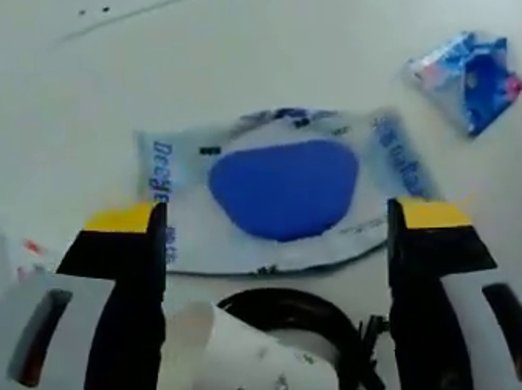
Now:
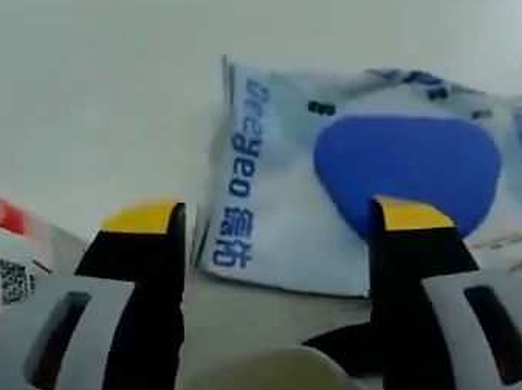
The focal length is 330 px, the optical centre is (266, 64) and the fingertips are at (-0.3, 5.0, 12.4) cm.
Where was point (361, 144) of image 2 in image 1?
[245, 172]
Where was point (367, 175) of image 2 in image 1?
[247, 192]
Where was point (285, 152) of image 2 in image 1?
[188, 185]
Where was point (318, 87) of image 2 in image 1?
[207, 136]
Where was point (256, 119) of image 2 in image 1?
[163, 167]
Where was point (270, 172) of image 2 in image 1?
[179, 200]
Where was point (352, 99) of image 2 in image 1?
[233, 140]
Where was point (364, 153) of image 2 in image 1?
[244, 177]
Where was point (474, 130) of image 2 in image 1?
[334, 145]
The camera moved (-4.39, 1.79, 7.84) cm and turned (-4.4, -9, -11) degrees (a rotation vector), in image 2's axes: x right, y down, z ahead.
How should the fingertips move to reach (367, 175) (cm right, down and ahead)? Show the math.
Match in image 1: (247, 192)
Lens distortion: too large to triangulate
Estimated depth ≈ 14.8 cm
Right of the camera ≈ 4.9 cm
Down from the camera ≈ 5.4 cm
From the fingertips = (right, down, depth) - fingertips = (4.9, 5.4, 14.8) - (-0.3, 5.0, 12.4) = (5.2, 0.4, 2.4) cm
Between the fingers? no
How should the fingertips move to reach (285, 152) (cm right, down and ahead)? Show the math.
Match in image 1: (188, 185)
Lens distortion: too large to triangulate
Estimated depth ≈ 15.6 cm
Right of the camera = (x - centre x) * depth / focal length = (285 - 266) * 15.6 / 330 = 0.9 cm
Down from the camera = (y - centre y) * depth / focal length = (152 - 64) * 15.6 / 330 = 4.2 cm
From the fingertips = (right, down, depth) - fingertips = (0.9, 4.2, 15.6) - (-0.3, 5.0, 12.4) = (1.2, -0.8, 3.2) cm
Between the fingers? no
